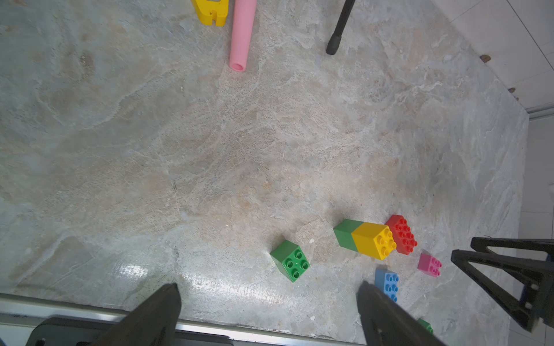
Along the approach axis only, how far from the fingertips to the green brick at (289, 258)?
Approx. 11 cm.
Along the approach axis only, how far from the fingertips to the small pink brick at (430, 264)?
Approx. 20 cm.
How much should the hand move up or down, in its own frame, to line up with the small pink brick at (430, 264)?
It's 21 cm down.
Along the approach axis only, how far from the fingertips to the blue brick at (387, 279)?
Approx. 16 cm.
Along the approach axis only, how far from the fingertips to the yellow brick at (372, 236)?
Approx. 13 cm.
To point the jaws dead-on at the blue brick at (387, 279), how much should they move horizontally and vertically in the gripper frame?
The in-plane displacement from the gripper axis to the blue brick at (387, 279) amounts to 20 cm to the right and 19 cm down.
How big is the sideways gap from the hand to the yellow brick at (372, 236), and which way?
13 cm to the right, roughly.
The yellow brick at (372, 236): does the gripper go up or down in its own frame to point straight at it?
It's down in the gripper's frame.
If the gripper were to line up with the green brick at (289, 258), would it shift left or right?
Right, I think.
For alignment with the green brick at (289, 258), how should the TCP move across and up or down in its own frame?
It's 3 cm to the right and 10 cm down.
